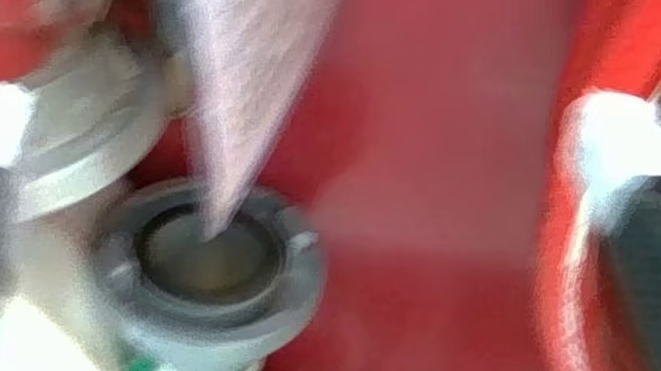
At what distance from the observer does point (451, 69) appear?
1.049ft

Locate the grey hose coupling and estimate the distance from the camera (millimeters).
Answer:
[209, 266], 355 millimeters

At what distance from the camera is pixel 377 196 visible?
37.5 centimetres

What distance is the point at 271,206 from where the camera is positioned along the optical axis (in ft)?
1.254

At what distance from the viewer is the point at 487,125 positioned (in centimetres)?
33.5

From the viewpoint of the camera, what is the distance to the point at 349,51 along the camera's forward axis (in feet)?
1.056

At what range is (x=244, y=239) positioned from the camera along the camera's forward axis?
0.368 m

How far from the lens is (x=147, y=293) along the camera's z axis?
0.336m

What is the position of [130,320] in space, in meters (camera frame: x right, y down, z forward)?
(-0.086, 0.058, 0.325)

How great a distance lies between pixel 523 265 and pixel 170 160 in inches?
7.08

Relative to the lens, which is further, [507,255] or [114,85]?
[507,255]

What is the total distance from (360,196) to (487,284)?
8.1cm

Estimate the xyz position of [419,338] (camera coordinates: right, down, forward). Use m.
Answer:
(0.048, 0.085, 0.443)

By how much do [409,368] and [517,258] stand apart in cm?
11.7

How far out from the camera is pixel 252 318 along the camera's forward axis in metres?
0.342

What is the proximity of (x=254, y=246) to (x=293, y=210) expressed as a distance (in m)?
0.029
